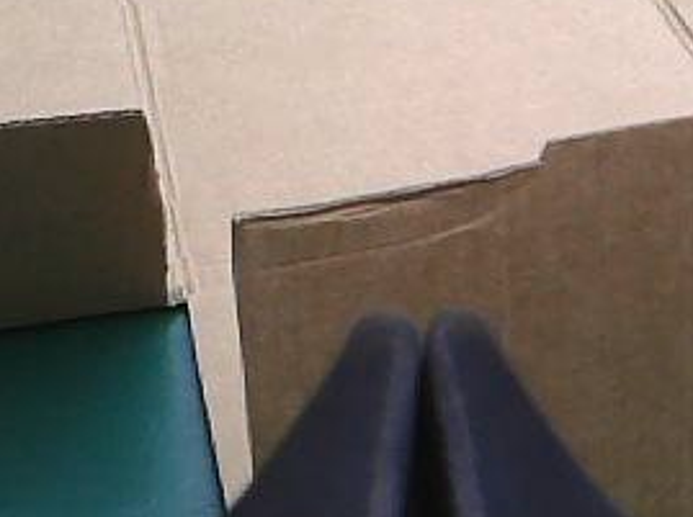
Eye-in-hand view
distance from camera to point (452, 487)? 3.6 inches
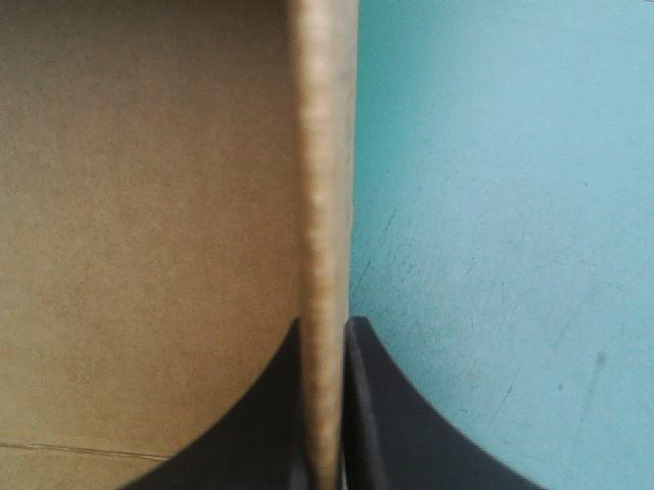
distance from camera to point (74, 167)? 6.7 inches
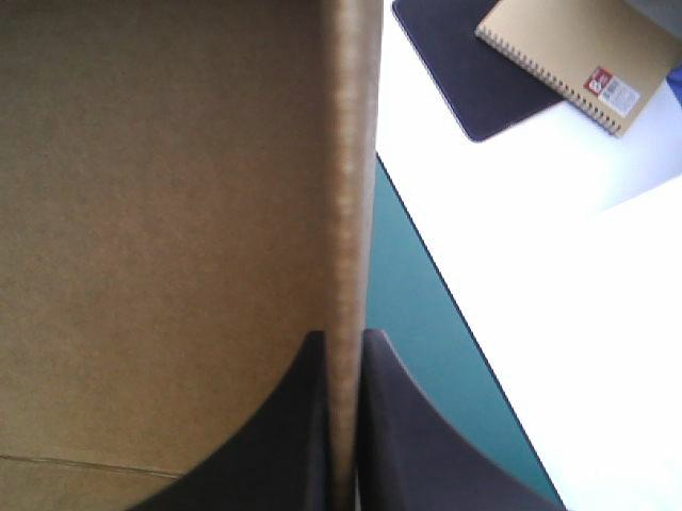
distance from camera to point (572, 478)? 16.3 inches
